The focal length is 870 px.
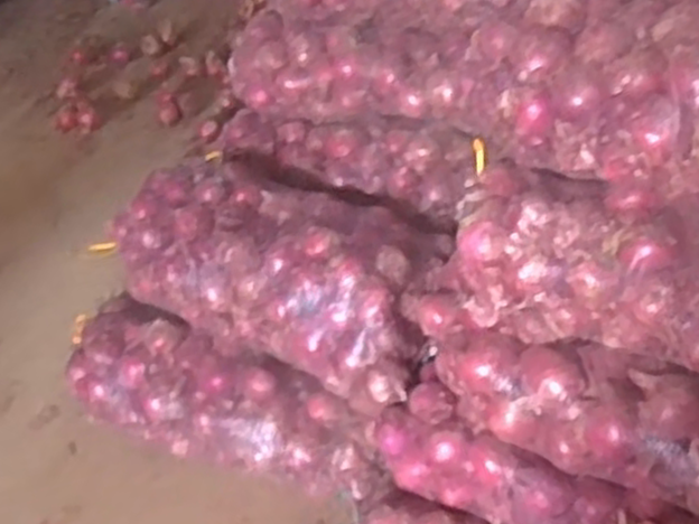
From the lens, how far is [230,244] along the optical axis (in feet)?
5.703

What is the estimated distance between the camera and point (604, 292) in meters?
1.232

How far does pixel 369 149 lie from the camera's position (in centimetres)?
197.3

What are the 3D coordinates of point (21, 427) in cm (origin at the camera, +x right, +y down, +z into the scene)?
(-72.1, 36.4, 187.6)

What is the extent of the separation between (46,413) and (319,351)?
0.681m

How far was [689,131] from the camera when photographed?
1.096 metres

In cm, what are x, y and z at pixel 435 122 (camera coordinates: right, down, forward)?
(19.0, -31.0, 193.9)

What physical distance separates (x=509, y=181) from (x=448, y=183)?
549mm

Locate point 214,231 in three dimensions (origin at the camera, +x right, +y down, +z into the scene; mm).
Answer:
(-277, -63, 1770)

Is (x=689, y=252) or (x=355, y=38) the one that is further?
(x=355, y=38)

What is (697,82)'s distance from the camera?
3.541ft

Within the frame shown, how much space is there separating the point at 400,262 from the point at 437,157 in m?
0.360

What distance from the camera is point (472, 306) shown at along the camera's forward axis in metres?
1.415

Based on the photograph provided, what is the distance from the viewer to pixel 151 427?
5.929 ft

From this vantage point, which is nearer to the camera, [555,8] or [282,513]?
[555,8]

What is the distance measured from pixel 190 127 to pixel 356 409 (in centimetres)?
141.4

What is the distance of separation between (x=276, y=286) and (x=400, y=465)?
416 mm

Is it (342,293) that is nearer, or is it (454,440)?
(454,440)

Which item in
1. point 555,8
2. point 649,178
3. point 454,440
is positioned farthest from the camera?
point 454,440

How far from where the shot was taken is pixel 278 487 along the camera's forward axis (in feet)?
5.825

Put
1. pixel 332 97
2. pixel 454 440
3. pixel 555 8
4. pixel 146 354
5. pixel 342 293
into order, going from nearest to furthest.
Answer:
pixel 555 8 < pixel 454 440 < pixel 342 293 < pixel 146 354 < pixel 332 97

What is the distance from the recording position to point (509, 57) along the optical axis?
1.287 metres

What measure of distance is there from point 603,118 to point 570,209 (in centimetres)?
13.7
